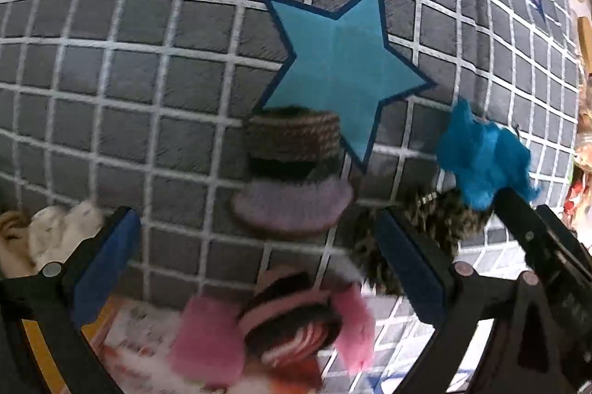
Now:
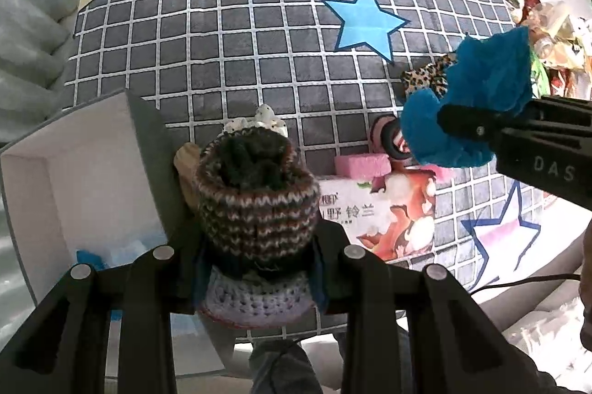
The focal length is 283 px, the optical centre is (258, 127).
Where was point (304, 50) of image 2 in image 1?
[186, 106]
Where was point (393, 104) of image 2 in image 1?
[327, 244]
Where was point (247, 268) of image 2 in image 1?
moved
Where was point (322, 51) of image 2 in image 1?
[221, 116]
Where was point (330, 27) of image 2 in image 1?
[258, 64]
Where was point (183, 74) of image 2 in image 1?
[12, 104]
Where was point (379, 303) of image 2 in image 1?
on the gripper
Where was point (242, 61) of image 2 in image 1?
[79, 103]
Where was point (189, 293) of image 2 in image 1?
on the gripper
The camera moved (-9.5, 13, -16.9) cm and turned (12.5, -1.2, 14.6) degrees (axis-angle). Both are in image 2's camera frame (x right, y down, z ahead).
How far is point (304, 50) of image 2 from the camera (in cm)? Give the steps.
Same point in image 1: (186, 106)
Lens distortion: small
With the camera's turn undone = (186, 106) rotated by (-12.5, 1.2, -14.6) degrees = (196, 186)
Parallax in y = 186 - 50 = 136 px
Pixels from centre = 186 - 127 = 59 px
Depth = (focal length × move down - pixels from centre × move ahead) / parallax = (283 × 13 - 59 × (-16.9)) / 136 = (3679 - (-997.1)) / 136 = 4676.1 / 136 = 34.4 cm
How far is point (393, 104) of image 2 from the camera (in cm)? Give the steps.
Same point in image 1: (327, 244)
Lens distortion: too large to triangulate
Depth by eye ≈ 32.8 cm
